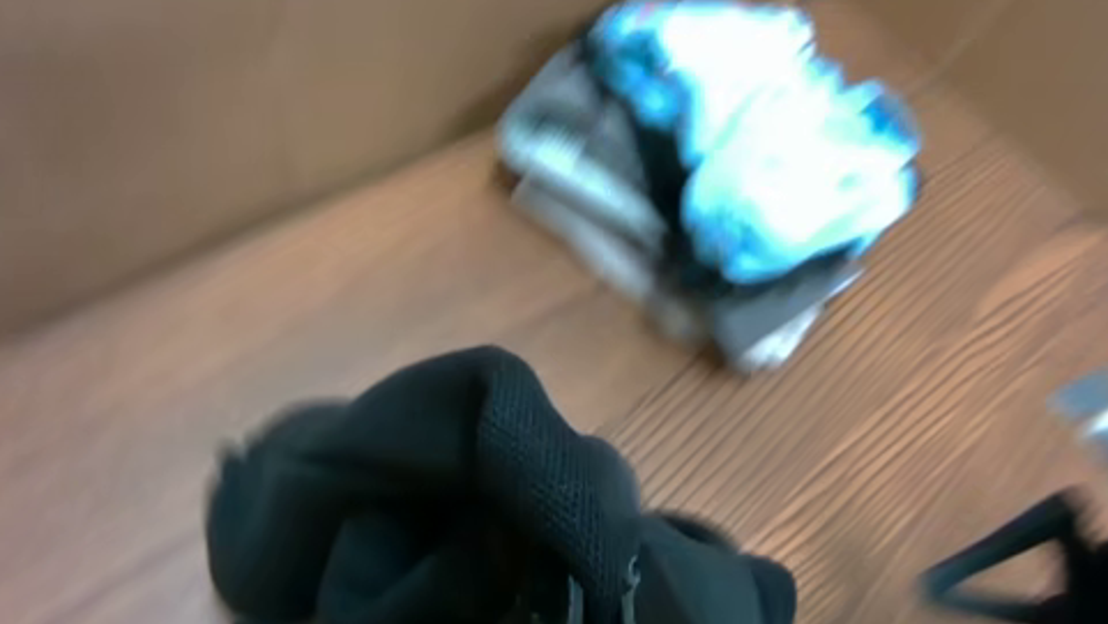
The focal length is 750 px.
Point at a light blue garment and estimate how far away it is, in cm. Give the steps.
Position in the image: (800, 143)
Edge pixels: (704, 4), (839, 250)
Size in the image = √((839 - 704)² + (250 - 4)²) = 281 px
Physical size ≈ 20.2 cm
Distance from the camera = focal length · physical size / size in the image = 750 · 20.2 / 281 = 53.9 cm
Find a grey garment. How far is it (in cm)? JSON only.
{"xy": [565, 134], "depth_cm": 53.1}
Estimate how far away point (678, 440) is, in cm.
52.8
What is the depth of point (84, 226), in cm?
41.9
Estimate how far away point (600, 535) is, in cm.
9.2
